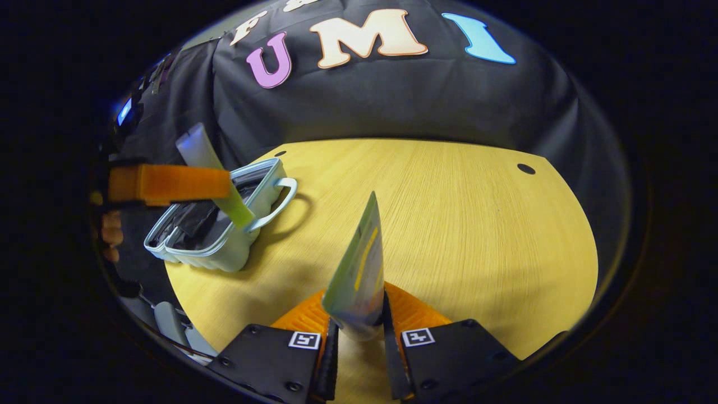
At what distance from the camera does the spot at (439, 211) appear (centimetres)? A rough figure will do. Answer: 27cm
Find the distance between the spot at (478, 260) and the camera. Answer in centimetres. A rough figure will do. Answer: 19cm
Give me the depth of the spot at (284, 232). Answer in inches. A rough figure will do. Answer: 12in
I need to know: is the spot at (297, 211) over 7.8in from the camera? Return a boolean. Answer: true
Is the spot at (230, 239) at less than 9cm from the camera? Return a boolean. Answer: false
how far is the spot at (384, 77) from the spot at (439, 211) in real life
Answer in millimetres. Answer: 486mm
